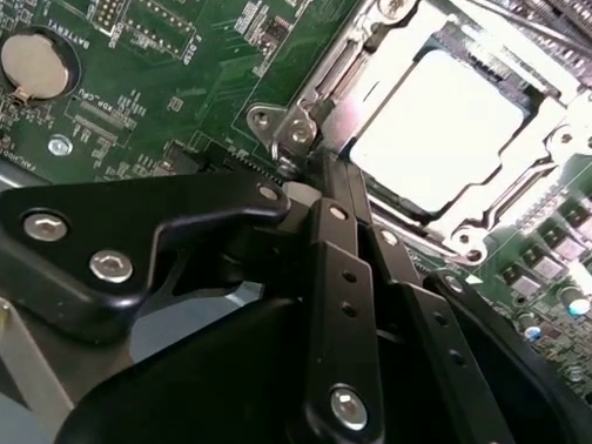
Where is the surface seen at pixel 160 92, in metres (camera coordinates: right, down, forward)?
(-0.043, -0.041, 0.147)

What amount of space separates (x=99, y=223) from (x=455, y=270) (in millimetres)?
139

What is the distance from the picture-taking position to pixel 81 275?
69 mm

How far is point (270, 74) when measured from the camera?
0.468ft

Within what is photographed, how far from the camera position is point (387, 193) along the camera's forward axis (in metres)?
0.16

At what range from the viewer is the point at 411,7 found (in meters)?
0.13

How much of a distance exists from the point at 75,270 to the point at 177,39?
93 millimetres

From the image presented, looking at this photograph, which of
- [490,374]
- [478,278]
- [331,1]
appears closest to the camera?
[490,374]

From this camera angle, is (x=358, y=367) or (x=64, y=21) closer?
(x=358, y=367)

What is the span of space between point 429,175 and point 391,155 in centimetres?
1.4

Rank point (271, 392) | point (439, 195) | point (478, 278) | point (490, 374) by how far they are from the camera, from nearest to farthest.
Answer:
1. point (271, 392)
2. point (490, 374)
3. point (439, 195)
4. point (478, 278)

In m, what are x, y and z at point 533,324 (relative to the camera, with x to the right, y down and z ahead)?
(0.094, 0.041, 0.184)

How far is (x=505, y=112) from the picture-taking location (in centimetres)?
13.8

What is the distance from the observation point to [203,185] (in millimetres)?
102

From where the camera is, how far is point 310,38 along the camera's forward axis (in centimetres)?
13.7

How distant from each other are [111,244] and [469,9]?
113 mm

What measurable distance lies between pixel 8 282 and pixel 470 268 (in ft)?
0.51

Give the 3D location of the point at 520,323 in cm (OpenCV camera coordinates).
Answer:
(9.1, 4.1, 18.8)

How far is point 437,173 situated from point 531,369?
0.234 feet

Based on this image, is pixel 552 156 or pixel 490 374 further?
pixel 552 156

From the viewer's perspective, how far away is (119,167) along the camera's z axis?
16.1cm

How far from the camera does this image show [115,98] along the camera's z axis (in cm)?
14.8

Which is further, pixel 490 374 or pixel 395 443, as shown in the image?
pixel 490 374
